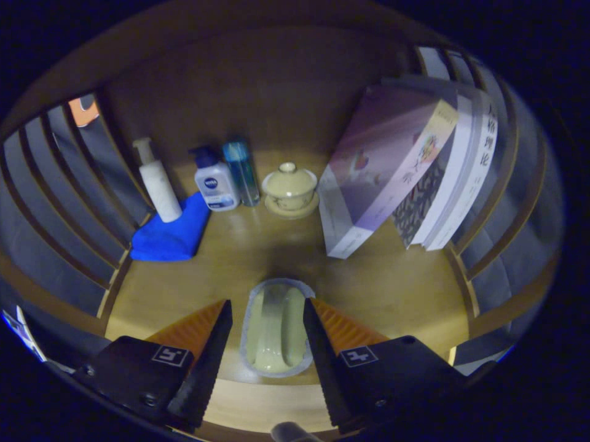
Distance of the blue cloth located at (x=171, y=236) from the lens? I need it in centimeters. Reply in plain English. Relative to the camera, the blue cloth located at (x=171, y=236) sits at a depth of 27.2 centimetres.
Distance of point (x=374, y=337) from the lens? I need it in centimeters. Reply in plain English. Relative to the camera, point (x=374, y=337) sits at a depth of 8.1 centimetres.
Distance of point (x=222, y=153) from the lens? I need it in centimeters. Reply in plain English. Relative to the camera, point (x=222, y=153) sits at a depth of 28.9 centimetres.
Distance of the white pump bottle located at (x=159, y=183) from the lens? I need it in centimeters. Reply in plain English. Relative to the camera, the white pump bottle located at (x=159, y=183) sits at a depth of 27.4 centimetres.
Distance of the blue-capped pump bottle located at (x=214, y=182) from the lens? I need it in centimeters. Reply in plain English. Relative to the camera, the blue-capped pump bottle located at (x=214, y=182) sits at a depth of 28.6 centimetres.
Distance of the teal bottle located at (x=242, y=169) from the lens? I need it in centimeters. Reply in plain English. Relative to the camera, the teal bottle located at (x=242, y=169) sits at a depth of 28.3 centimetres.
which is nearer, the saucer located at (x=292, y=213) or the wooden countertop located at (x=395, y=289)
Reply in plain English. Out of the saucer located at (x=292, y=213) and the wooden countertop located at (x=395, y=289), closest to the camera is the wooden countertop.
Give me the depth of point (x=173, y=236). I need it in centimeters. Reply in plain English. The distance between the lens and point (x=173, y=236) is 27.2 centimetres.
